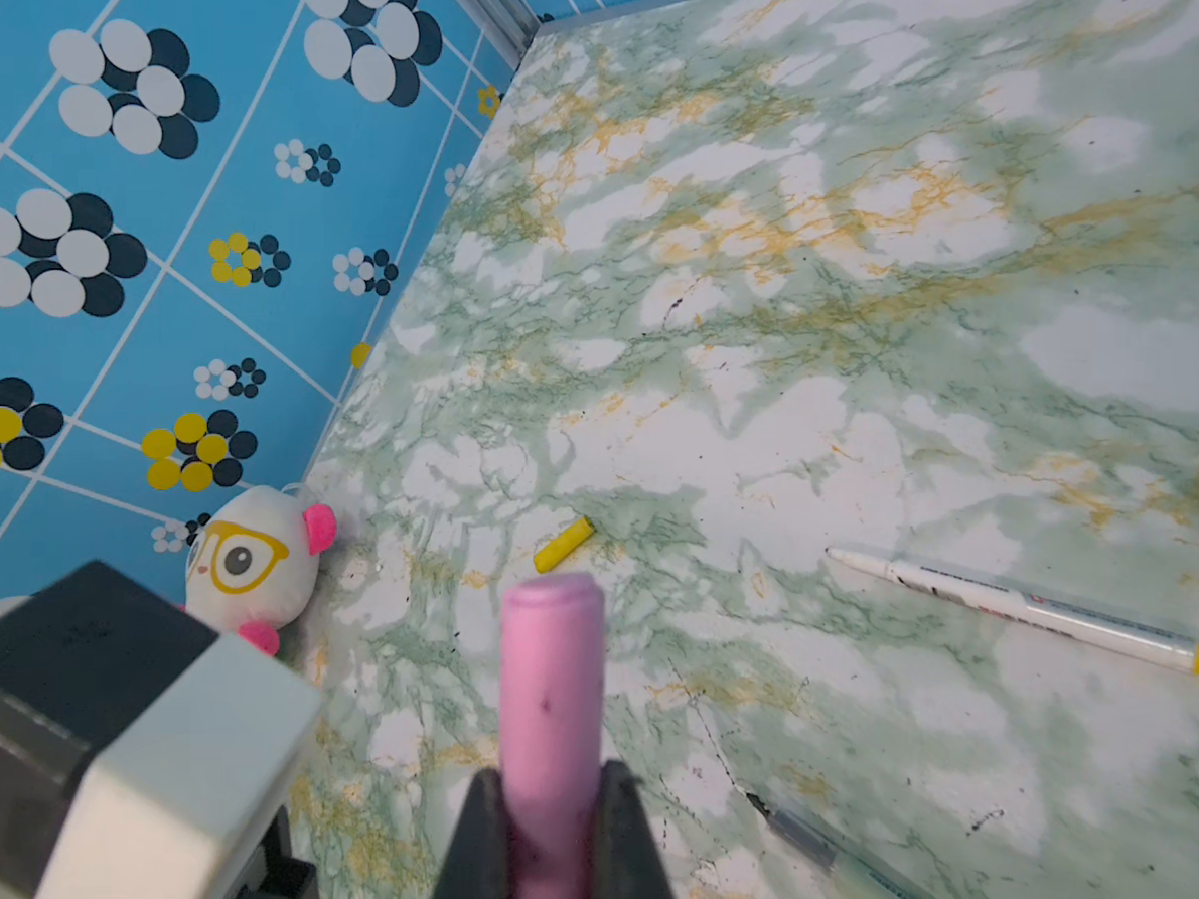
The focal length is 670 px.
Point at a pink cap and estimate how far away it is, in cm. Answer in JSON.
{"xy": [551, 669], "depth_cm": 7.9}
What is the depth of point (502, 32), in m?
0.713
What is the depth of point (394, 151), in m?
0.680
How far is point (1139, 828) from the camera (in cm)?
21.7
